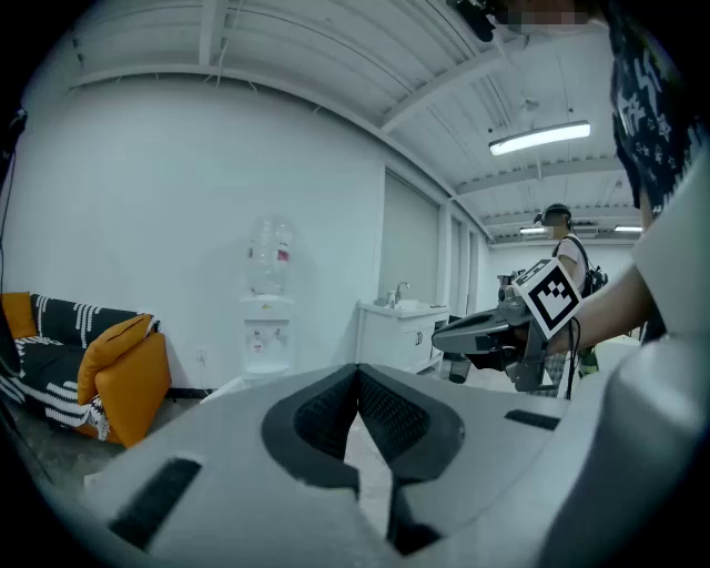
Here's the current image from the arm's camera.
What's the depth of the spot at pixel x=285, y=203 in this frame?
Options: 104.9 cm | 192.0 cm | 57.3 cm
104.9 cm
How far away from the viewer does the spot at pixel x=472, y=190 sit?
Options: 214.9 cm | 469.5 cm
214.9 cm
Along the viewing direction, how far away is the spot at pixel x=226, y=347?
Options: 181.0 cm | 91.3 cm
91.3 cm
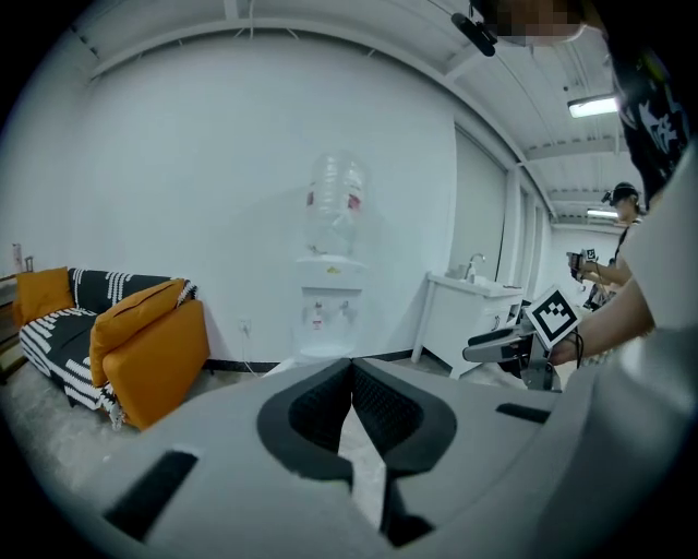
What's the depth of the spot at pixel x=446, y=346 in this frame?
Options: 108.3 cm | 61.2 cm
108.3 cm
How far away from the viewer does the spot at pixel x=418, y=379 sit?
Options: 7.7 cm | 4.6 cm
7.7 cm
Along the viewing direction, how far away is the spot at pixel x=465, y=301?
Options: 51.1 cm | 185.4 cm | 97.4 cm
97.4 cm
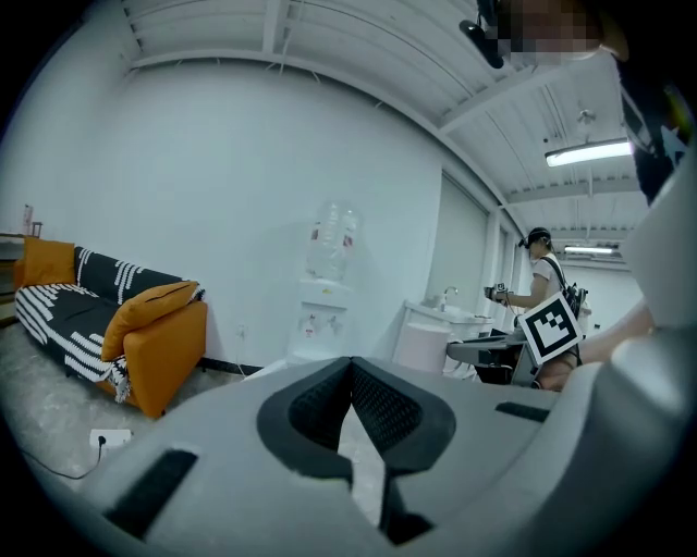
What's the depth of the spot at pixel x=454, y=308 in this frame?
Options: 172.6 cm | 336.0 cm
172.6 cm
How far away from the viewer does the spot at pixel x=320, y=196 sit?
Options: 113.7 cm | 64.6 cm
113.7 cm
Along the viewing direction, how far away is the spot at pixel x=330, y=284?
Options: 33.8 cm | 53.2 cm | 83.8 cm | 132.0 cm
83.8 cm
